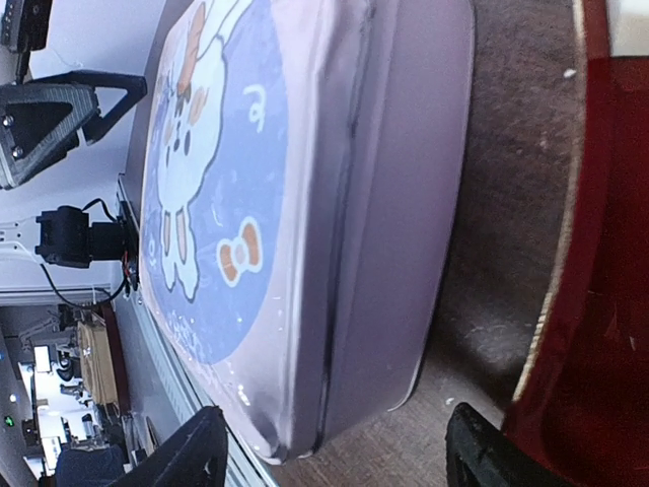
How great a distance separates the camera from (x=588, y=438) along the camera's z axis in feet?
0.236

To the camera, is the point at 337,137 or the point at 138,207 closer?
the point at 337,137

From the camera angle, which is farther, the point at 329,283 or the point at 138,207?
the point at 138,207

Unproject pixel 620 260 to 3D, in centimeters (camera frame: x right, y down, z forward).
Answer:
(7.9, 0.5, 7.1)

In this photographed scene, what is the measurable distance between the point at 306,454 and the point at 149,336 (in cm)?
41.5

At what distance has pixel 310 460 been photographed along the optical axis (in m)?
0.172

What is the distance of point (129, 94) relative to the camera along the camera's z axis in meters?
0.218

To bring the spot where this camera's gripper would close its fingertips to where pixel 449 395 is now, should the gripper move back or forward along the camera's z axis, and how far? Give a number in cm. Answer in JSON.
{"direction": "forward", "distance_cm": 2.0}

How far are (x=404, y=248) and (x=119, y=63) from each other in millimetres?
675

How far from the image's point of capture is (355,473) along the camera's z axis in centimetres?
14.6

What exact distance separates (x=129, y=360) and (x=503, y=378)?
0.689 meters

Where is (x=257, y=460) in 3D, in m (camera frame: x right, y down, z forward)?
(-0.054, 0.163, 0.218)

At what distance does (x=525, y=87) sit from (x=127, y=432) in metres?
0.983

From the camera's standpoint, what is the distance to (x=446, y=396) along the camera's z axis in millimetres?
113

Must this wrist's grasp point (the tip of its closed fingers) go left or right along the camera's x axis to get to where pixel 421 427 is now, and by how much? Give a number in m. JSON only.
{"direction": "right", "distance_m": 0.035}

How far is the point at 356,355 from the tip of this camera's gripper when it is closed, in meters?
0.023

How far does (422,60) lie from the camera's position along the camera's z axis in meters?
0.084

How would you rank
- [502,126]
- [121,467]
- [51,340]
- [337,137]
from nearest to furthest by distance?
[337,137] < [502,126] < [51,340] < [121,467]

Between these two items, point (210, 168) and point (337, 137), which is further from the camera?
point (210, 168)

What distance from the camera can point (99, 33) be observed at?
17.97 inches

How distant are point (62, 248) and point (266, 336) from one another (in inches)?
18.60

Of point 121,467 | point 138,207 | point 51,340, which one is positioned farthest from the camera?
point 121,467

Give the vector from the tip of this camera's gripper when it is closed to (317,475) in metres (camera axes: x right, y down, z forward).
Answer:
(-0.008, 0.081, 0.076)

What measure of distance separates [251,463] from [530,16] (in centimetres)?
31.1

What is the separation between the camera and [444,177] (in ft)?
0.337

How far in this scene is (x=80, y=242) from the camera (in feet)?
1.371

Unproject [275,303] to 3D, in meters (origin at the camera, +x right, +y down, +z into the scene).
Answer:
(-0.013, 0.015, 0.081)
